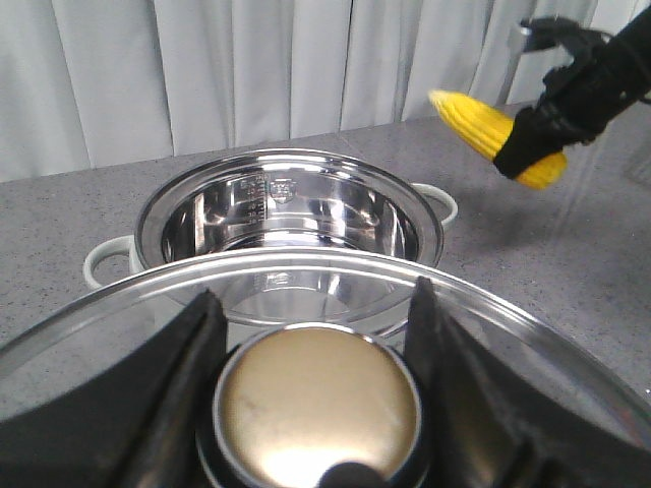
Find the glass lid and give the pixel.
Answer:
(509, 325)

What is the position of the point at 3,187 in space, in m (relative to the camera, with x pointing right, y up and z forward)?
(-0.425, 0.045, 0.662)

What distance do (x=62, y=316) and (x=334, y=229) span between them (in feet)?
1.129

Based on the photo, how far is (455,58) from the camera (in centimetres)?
88.2

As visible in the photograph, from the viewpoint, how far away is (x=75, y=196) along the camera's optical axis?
652 mm

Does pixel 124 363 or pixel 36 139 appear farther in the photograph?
pixel 36 139

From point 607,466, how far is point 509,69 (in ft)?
3.300

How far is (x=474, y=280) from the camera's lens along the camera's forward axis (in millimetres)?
551

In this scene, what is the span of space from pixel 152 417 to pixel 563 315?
1.691ft

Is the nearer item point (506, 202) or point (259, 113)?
point (506, 202)

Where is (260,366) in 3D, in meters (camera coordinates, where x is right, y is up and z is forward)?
(-0.013, -0.028, 0.096)

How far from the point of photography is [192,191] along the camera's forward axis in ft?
1.446

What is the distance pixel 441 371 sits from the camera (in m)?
0.095

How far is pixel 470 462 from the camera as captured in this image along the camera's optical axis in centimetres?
7.7

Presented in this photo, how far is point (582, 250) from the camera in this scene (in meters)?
0.606

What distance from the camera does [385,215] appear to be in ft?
1.484

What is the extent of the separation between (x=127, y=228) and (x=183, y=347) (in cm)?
55.3

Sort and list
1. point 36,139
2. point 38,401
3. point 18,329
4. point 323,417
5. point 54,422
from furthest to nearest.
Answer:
point 36,139
point 18,329
point 38,401
point 323,417
point 54,422
